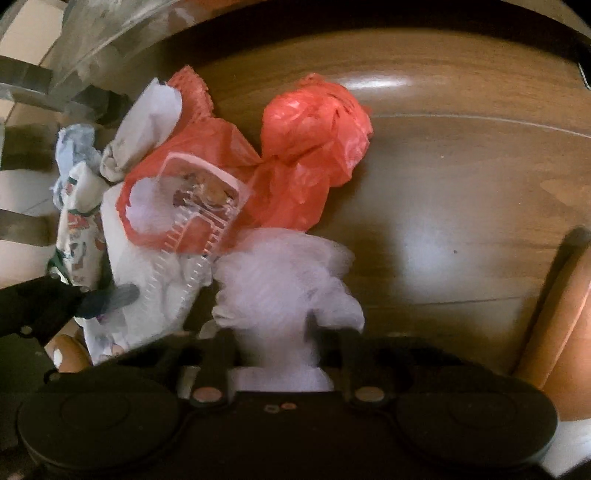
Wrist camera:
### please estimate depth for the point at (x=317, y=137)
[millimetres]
approximately 147 mm

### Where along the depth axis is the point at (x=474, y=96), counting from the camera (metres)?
approximately 0.156 m

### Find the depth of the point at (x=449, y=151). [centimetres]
approximately 17.0 cm

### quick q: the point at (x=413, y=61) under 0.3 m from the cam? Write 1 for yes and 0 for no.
1

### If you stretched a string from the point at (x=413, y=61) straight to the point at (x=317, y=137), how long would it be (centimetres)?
approximately 12.4 cm

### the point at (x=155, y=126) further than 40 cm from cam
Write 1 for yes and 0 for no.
0

